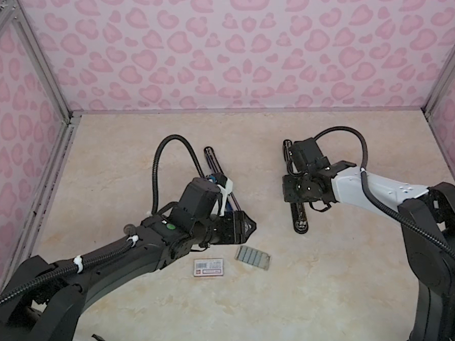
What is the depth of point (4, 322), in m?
0.441
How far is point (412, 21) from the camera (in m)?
1.026
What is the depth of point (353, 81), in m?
1.189
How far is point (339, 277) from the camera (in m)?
0.890
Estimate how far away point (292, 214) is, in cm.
98.9
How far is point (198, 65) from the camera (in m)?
1.130
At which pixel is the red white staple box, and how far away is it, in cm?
(202, 267), 88.8 cm
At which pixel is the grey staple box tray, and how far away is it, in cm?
(253, 256), 91.8 cm
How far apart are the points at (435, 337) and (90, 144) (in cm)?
97.8
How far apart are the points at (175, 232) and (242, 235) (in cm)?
17.8
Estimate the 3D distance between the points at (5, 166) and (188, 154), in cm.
51.2
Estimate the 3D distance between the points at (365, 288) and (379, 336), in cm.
10.1
